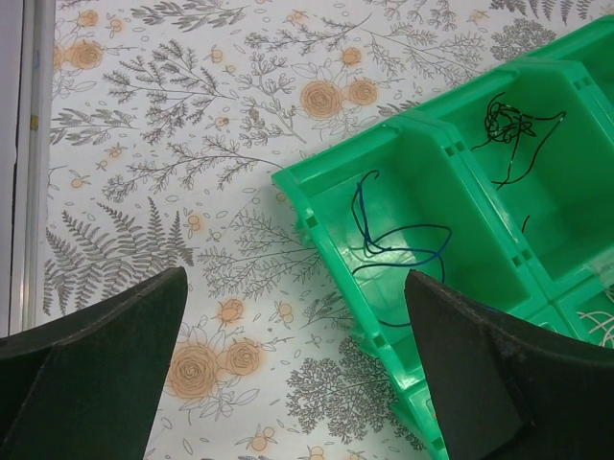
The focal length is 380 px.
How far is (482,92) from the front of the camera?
12.63 inches

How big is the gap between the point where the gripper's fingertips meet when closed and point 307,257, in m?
0.177

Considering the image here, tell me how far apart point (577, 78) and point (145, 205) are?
36.2 centimetres

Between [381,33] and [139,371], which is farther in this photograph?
[381,33]

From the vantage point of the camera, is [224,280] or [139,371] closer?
[139,371]

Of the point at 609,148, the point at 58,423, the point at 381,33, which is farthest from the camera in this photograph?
the point at 381,33

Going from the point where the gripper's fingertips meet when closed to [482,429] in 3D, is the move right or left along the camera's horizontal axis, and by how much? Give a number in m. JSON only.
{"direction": "right", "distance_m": 0.045}

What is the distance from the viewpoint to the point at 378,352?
240 millimetres

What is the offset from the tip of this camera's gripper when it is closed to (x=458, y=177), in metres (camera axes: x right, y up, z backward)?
(0.113, 0.057, -0.114)

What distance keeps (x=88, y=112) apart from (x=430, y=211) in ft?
1.032

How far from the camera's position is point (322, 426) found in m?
0.302

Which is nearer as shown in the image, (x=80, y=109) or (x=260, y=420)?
(x=260, y=420)

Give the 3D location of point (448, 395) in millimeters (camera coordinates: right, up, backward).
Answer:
(43, -47, -107)

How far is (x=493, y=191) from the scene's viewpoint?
26.5 cm

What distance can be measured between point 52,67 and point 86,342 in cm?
36.6

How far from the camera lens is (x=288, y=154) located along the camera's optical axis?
342 mm

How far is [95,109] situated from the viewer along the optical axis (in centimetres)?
33.7

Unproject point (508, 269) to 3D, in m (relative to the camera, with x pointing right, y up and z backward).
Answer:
(0.145, -0.025, -0.259)

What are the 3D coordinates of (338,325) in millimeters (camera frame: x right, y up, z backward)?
(33, -77, -317)

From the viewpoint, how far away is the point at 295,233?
329 mm

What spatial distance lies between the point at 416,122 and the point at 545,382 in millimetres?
259

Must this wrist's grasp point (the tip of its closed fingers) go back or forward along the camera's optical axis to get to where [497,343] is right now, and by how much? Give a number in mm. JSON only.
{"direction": "back", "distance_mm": 67}

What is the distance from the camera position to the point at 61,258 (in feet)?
1.023

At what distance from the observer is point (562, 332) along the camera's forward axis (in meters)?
0.248

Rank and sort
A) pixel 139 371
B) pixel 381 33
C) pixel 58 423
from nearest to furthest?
pixel 58 423
pixel 139 371
pixel 381 33

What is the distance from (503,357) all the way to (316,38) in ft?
1.182

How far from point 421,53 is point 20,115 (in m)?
0.385
